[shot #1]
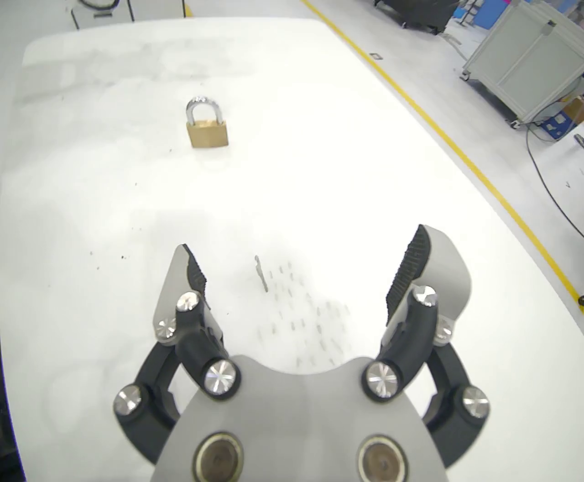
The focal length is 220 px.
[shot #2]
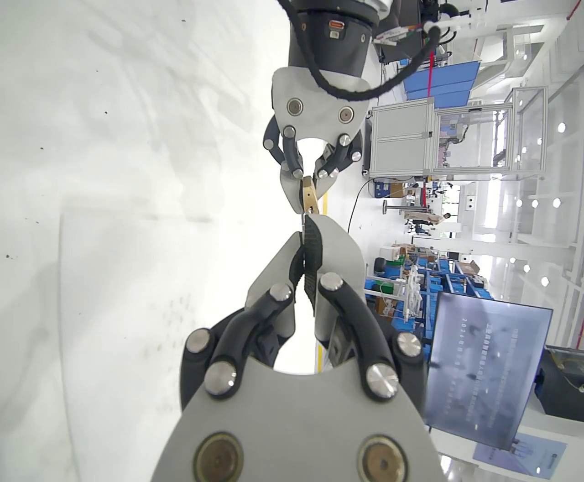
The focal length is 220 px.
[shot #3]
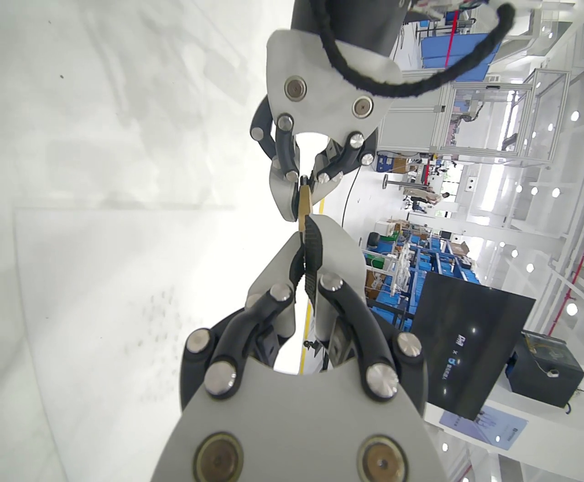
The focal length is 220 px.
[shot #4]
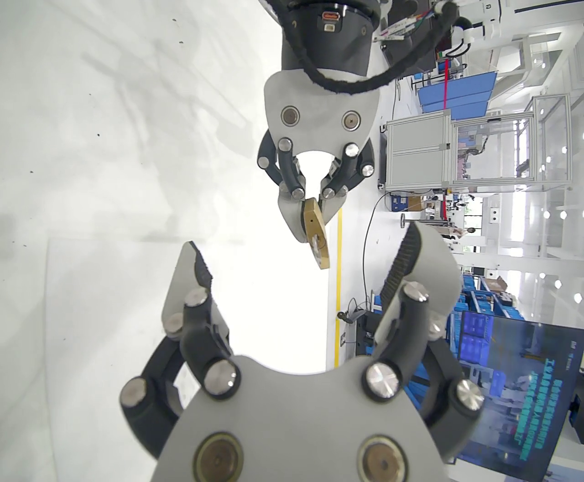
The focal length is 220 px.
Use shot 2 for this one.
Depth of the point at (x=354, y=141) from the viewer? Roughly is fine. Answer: 18 centimeters
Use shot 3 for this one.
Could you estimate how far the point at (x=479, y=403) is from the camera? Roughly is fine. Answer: 185 centimeters
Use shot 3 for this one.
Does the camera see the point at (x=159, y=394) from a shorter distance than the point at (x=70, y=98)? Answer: No
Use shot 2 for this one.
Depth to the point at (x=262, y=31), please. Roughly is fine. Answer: 33 centimeters
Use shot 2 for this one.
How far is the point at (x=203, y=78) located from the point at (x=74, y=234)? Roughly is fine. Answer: 22 centimeters
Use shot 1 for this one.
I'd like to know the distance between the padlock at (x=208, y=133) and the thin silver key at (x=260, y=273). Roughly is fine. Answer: 18 centimeters
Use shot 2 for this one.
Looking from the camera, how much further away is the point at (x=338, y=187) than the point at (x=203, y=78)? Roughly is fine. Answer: 226 centimeters
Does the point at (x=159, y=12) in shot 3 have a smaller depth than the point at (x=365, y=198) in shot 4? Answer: Yes
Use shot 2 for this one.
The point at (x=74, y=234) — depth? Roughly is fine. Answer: 17 centimeters
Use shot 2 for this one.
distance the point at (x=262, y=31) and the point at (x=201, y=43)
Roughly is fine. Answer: 14 centimeters
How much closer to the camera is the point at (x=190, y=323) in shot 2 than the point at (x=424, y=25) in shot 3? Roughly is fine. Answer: 435 centimeters
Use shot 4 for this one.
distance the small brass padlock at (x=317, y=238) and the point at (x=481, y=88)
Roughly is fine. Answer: 819 centimeters
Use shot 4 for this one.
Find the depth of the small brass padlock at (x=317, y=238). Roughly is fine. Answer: 16 centimeters
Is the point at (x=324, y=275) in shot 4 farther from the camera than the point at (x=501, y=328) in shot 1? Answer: Yes
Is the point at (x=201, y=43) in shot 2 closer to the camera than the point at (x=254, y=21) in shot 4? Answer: Yes
